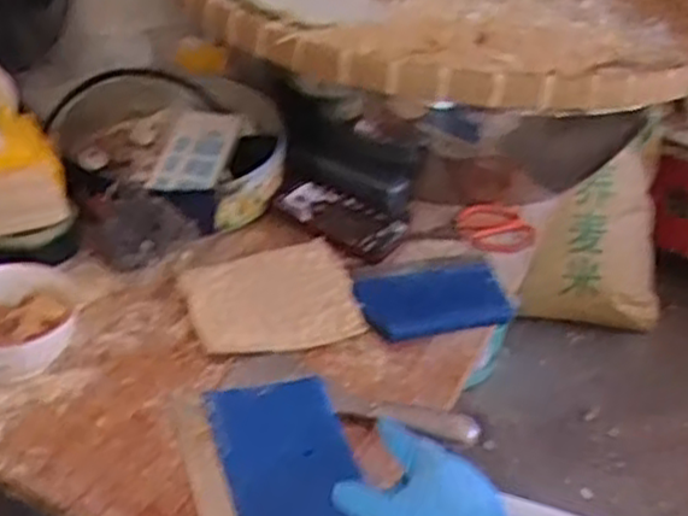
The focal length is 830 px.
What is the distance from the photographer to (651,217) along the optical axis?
1613 mm

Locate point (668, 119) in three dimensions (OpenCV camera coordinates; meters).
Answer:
(0.590, -0.251, 1.512)

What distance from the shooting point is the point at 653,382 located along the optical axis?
162.0 cm

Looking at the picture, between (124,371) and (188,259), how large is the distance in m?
0.200

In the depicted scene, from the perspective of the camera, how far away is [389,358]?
2.593ft

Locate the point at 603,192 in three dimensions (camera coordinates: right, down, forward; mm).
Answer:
(499, -126, 1600)

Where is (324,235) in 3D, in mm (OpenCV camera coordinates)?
(-22, -25, 938)

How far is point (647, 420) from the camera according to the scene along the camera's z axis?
1.544m

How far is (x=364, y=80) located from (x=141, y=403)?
39.2 cm

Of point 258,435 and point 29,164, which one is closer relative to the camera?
point 258,435

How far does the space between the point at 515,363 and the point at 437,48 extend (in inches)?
31.36

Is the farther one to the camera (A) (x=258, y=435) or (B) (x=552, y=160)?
(B) (x=552, y=160)

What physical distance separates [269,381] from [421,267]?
24.1 cm

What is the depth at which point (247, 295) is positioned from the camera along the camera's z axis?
84.0 cm

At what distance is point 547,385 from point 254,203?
2.844ft

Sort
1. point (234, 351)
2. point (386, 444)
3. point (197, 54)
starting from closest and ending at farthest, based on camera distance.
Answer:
point (386, 444), point (234, 351), point (197, 54)

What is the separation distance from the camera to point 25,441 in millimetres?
669

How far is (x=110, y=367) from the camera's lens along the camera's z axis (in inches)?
29.43

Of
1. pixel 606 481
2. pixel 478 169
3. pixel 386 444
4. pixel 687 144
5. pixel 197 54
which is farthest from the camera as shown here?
pixel 687 144

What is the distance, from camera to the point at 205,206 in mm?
920

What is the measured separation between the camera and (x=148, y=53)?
47.89 inches

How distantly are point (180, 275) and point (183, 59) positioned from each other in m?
0.465

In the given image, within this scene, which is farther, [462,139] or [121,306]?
[462,139]
